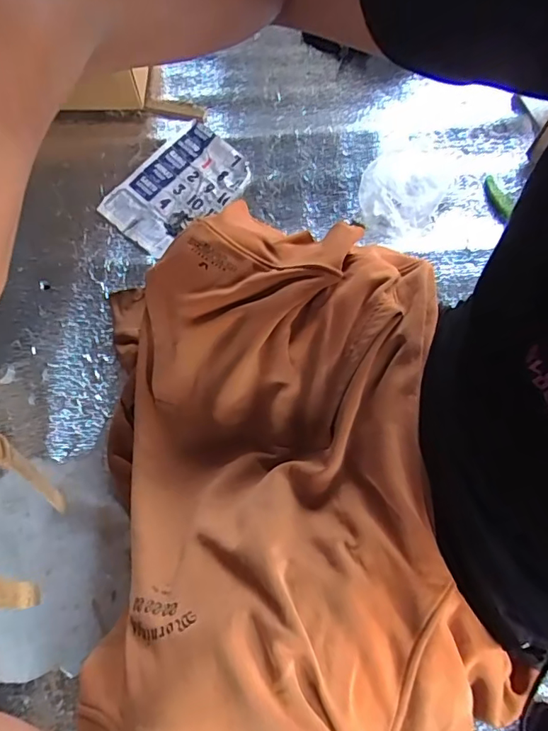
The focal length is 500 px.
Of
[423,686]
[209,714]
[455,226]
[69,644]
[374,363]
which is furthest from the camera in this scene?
[455,226]

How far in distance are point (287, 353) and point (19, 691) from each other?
49.0 centimetres

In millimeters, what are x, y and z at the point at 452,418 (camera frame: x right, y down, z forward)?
(205, 61, 576)

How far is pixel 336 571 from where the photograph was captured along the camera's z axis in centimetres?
45.4

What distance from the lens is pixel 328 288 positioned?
22.14 inches

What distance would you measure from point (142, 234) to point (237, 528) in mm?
528

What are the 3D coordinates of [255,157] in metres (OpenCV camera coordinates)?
(-0.031, -0.358, 0.862)

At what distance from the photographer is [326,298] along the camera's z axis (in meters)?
0.562

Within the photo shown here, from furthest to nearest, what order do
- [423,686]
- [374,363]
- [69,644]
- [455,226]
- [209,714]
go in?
[455,226]
[69,644]
[374,363]
[423,686]
[209,714]

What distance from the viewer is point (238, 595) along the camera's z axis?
0.445 metres

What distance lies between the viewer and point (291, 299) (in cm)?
54.8

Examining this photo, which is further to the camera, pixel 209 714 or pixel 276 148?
pixel 276 148

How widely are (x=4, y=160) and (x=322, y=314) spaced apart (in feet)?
1.491

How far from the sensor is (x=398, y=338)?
1.788 ft

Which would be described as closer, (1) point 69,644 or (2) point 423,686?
(2) point 423,686

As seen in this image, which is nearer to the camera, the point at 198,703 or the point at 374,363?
the point at 198,703

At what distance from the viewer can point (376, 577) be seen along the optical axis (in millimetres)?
455

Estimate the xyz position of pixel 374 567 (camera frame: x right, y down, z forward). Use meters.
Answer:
(0.093, 0.185, 0.461)

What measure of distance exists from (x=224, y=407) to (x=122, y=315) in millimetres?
272

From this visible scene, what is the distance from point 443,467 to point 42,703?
1.719 feet

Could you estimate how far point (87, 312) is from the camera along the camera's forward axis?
762 mm

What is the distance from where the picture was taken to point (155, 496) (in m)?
0.566

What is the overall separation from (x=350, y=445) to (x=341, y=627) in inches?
6.86
